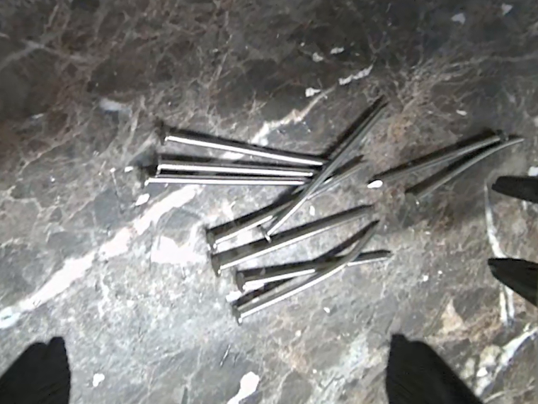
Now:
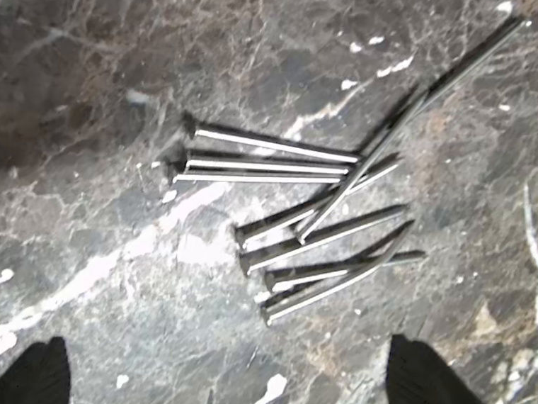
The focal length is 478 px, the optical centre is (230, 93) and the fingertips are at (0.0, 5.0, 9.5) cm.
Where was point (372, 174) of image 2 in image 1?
[337, 176]
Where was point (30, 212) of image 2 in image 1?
[8, 216]
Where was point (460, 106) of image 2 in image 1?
[419, 112]
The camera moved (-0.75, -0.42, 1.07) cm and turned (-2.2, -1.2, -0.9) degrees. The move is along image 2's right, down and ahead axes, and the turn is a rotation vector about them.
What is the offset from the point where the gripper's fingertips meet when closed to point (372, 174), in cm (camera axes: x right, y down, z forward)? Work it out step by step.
Match in image 1: (337, 176)
Lens distortion: small
Without the rotation = (337, 176) rotated by (2.2, 1.2, 0.9) degrees = (346, 159)
Disparity in x = 346 − 372 = -26 px
Pixels from centre = 346 − 230 = 116 px
Depth = (focal length × move right − pixels from centre × move ahead) ÷ disparity = (478 × (-0.75) − 116 × 1.07) ÷ (-26) = (-358.5 − 124.12) ÷ (-26) = -482.62 ÷ (-26) = 18.6 cm
Right of the camera ≈ 5.5 cm
Down from the camera ≈ 2.9 cm
From the fingertips = (right, down, depth) − fingertips = (5.5, 2.9, 18.6) − (0.0, 5.0, 9.5) = (5.5, -2.1, 9.1) cm
Would the fingertips close on that exact spot? no
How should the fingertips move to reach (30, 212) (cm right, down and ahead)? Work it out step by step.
Match in image 1: (8, 216)
Lens distortion: small
Without the rotation = (8, 216) rotated by (2.2, 1.2, 0.9) degrees = (20, 192)
Disparity in y = 192 − 212 = -20 px
Pixels from centre = 192 − 93 = 99 px
Depth = (focal length × move down − pixels from centre × move ahead) ÷ disparity = (478 × (-0.42) − 99 × 1.07) ÷ (-20) = (-200.76 − 105.93) ÷ (-20) = -306.69 ÷ (-20) = 15.3 cm
Right of the camera ≈ -6.4 cm
Down from the camera ≈ 3.6 cm
From the fingertips = (right, down, depth) − fingertips = (-6.4, 3.6, 15.3) − (0.0, 5.0, 9.5) = (-6.4, -1.4, 5.8) cm
Would the fingertips close on that exact spot? no
